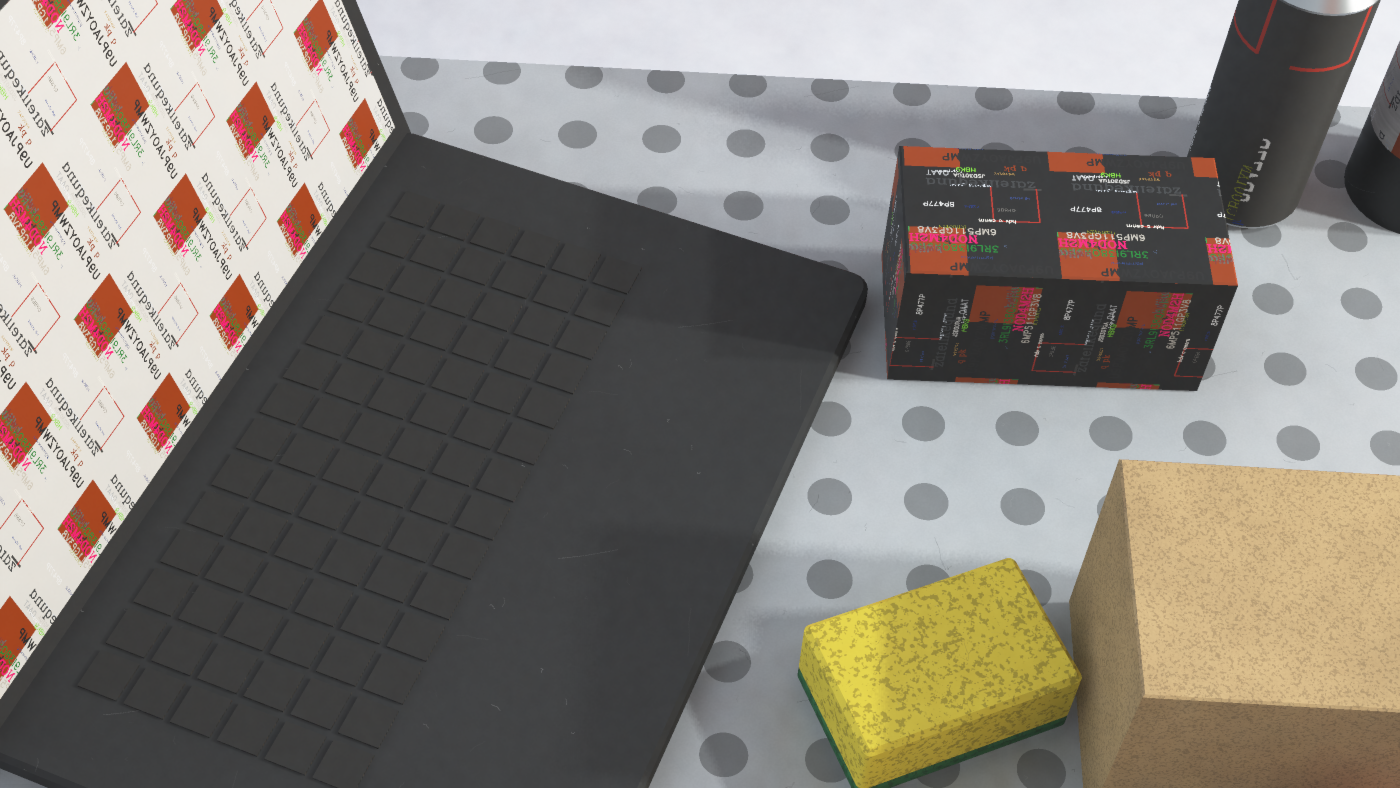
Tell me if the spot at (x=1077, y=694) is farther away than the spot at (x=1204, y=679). yes
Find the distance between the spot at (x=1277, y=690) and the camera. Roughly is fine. 63 cm
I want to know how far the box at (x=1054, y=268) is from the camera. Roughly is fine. 77 cm
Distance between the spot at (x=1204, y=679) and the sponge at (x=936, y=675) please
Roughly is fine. 10 cm
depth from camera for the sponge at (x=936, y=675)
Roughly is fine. 70 cm
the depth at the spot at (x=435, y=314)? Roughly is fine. 82 cm
